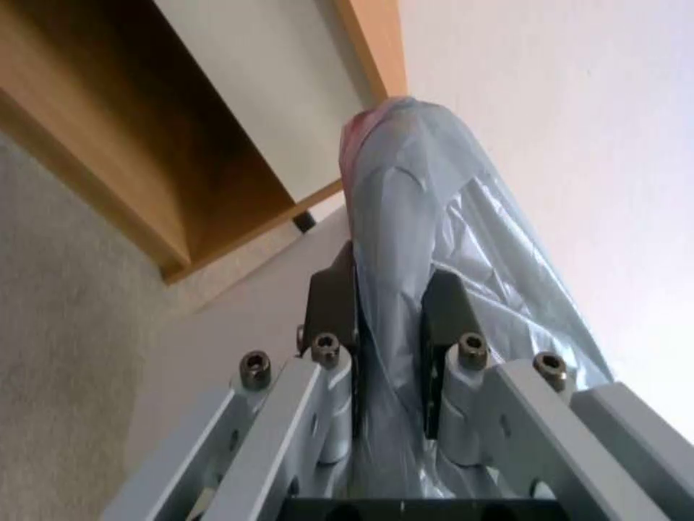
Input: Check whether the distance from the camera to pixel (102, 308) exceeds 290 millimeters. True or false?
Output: true
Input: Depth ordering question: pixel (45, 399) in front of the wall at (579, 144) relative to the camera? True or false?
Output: true
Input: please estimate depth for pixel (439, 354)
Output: approximately 9.3 centimeters
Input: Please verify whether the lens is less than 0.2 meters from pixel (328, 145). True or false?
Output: false
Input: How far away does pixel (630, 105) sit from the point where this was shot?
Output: approximately 75.4 centimeters
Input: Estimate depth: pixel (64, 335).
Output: approximately 43.9 centimeters
